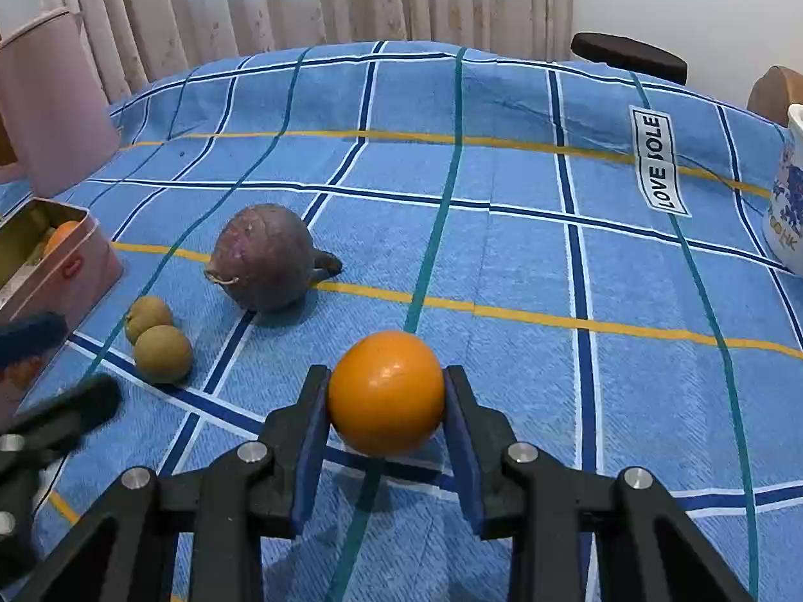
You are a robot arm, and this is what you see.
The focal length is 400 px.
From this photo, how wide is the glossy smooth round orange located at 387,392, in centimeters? Roughly 3 cm.
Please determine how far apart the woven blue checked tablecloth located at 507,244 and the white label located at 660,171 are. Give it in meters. Roughly 0.16 m.
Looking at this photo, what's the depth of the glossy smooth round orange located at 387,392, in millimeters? Roughly 102 mm.
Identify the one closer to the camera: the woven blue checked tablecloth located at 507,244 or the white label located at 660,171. The woven blue checked tablecloth.
